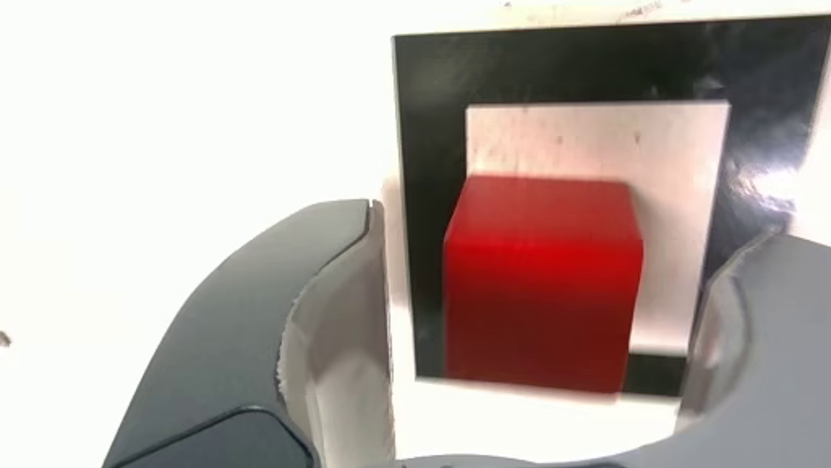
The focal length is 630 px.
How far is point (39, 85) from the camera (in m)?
0.190
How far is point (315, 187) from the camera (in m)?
0.183
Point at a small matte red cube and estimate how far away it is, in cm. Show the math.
Pixel: (541, 253)
Endpoints: (445, 272), (637, 289)
Apparent span = √((637 - 445)² + (289 - 272)²) = 193 px
Actual span ≈ 3.8 cm
Depth = focal length × actual span / apparent span = 630 × 3.8 / 193 = 12.4 cm
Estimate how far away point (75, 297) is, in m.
0.227
